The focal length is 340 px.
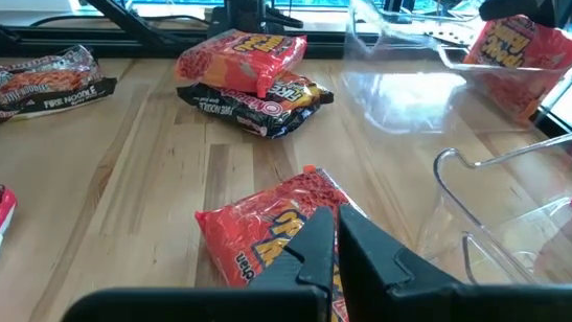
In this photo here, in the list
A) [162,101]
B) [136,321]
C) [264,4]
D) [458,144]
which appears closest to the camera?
[136,321]

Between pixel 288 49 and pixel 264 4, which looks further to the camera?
pixel 264 4

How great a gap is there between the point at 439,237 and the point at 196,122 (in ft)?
0.924

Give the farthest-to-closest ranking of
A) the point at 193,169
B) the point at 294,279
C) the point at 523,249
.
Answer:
the point at 193,169, the point at 523,249, the point at 294,279

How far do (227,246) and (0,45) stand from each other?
19.43 inches

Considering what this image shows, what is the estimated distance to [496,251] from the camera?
0.877 feet

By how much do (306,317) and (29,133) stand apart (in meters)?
0.426

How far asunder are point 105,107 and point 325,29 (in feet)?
1.261

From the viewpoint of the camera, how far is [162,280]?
0.243m

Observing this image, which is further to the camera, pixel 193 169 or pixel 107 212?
pixel 193 169

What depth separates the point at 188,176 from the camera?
0.327 meters

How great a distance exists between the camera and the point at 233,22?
1.661ft

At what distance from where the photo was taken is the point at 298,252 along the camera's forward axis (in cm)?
7.2

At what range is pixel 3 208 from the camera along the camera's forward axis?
26.0 centimetres

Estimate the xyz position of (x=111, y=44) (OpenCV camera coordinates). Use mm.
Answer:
(-259, -174, 517)

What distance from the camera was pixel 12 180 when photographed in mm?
312

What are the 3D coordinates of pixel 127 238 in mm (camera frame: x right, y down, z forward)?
(-122, 60, 269)

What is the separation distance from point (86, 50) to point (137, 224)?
28.6cm

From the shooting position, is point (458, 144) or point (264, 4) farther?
point (264, 4)

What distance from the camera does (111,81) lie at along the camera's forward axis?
1.352 feet

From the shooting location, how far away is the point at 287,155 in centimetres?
35.6

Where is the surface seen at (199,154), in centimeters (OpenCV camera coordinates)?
(-8.8, -0.7, 35.2)

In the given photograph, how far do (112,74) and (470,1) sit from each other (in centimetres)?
355.2
